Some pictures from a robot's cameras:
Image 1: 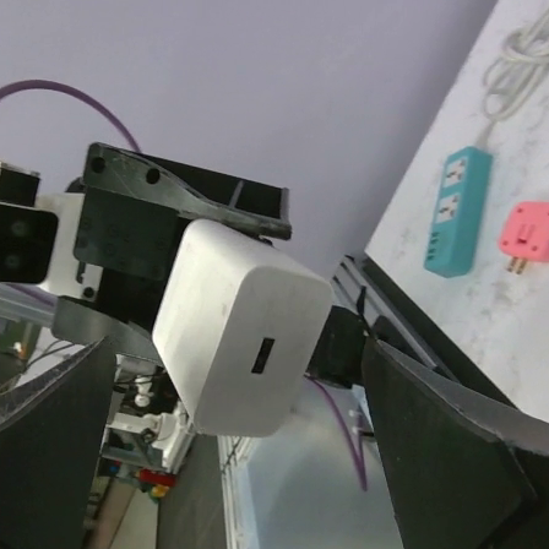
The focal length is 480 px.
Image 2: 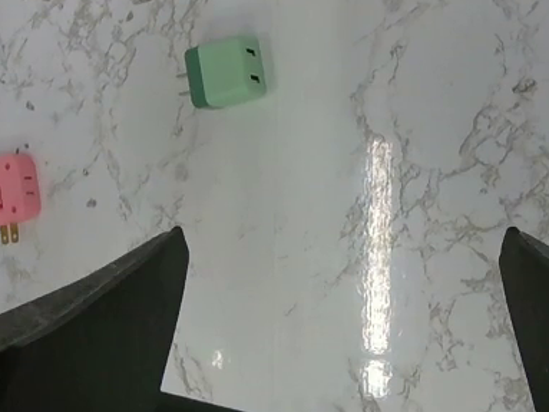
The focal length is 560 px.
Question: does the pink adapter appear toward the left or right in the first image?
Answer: right

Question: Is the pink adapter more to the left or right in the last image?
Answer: left

